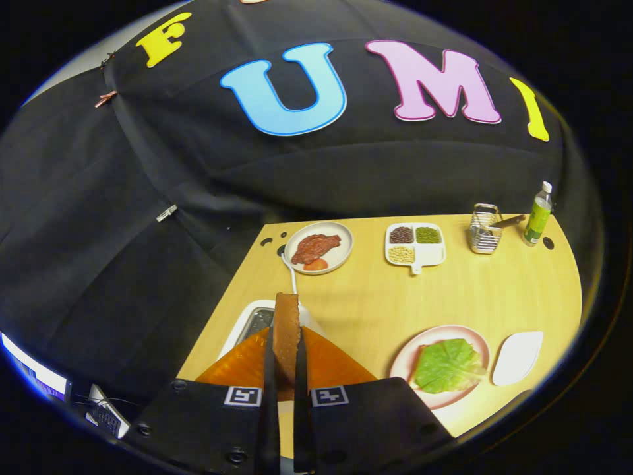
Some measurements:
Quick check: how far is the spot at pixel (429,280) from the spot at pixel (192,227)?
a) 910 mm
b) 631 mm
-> a)
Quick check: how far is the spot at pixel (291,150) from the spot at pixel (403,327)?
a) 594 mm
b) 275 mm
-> a)
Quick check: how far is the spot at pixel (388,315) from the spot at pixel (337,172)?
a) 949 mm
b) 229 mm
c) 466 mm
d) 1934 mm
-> c)
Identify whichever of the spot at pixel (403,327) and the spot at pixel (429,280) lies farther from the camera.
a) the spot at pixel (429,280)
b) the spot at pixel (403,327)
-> a)
